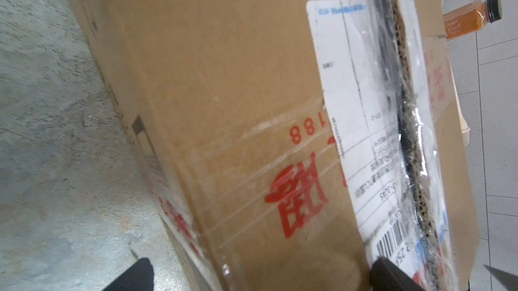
Q1. If this image were a map with north pointing up, which of the white shipping label at pixel (362, 115) or the printed barcode at pixel (391, 239) would lie further north?
A1. the white shipping label

Q2. If you read the photo like a line of English text, does the white shipping label at pixel (362, 115) come before or after the middle?
A2. after

Q3. If you cut the picture in two and binned the half with the white shipping label at pixel (362, 115), which half, right or left, did you bin?
A3. right

Q4. Working up from the photo's lower edge, would the white shipping label at pixel (362, 115) be met sooner than the printed barcode at pixel (391, 239)?
A4. no

